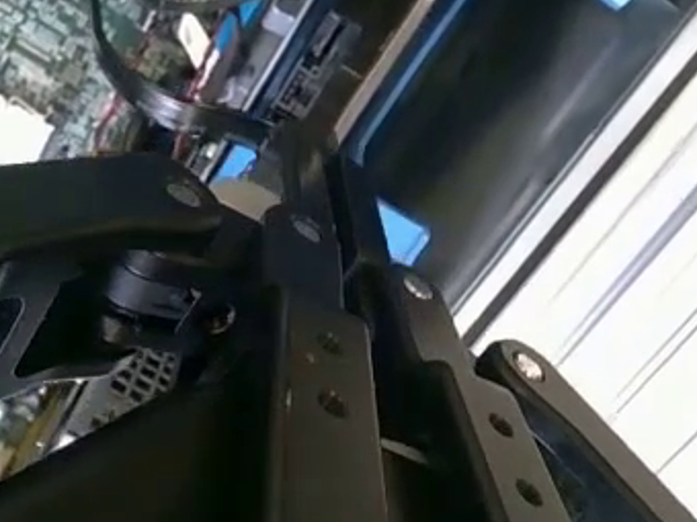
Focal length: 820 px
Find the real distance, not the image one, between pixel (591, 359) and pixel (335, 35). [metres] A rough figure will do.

0.24

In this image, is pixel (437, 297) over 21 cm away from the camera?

No

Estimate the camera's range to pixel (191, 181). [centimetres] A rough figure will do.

12

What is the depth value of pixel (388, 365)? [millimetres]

116

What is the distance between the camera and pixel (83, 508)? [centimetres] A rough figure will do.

7

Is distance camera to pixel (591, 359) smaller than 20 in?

Yes

